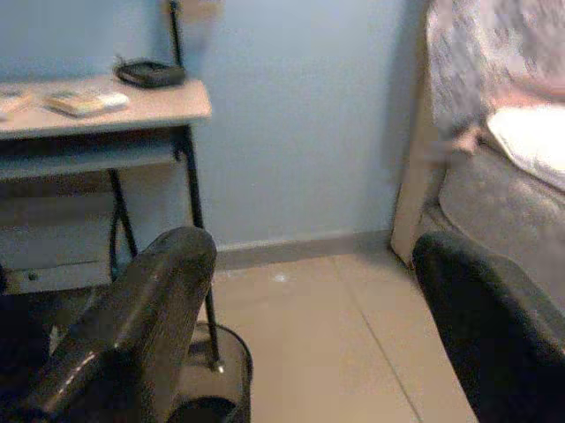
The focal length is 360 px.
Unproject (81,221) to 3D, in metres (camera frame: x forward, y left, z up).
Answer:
(0.912, 0.523, -0.024)

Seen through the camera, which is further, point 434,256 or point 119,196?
point 119,196

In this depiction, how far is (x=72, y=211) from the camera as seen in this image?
950 millimetres

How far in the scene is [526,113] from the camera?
0.877 metres

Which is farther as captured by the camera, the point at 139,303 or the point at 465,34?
the point at 465,34

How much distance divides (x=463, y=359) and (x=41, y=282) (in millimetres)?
964

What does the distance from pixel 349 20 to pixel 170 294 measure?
101.6 cm

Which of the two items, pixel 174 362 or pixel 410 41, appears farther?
pixel 410 41

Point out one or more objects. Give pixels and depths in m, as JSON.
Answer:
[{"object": "wastebasket", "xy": [207, 388], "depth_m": 0.849}]

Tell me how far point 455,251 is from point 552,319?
0.026 m

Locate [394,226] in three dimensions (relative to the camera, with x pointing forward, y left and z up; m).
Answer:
(1.303, -0.390, -0.054)

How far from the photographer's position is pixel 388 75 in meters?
1.031

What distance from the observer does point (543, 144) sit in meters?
0.774

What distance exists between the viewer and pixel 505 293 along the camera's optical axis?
0.067m

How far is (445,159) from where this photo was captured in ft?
3.200

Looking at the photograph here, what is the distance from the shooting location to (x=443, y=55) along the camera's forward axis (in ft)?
2.903

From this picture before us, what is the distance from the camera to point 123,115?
0.562 m

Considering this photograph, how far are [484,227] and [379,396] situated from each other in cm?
49.4
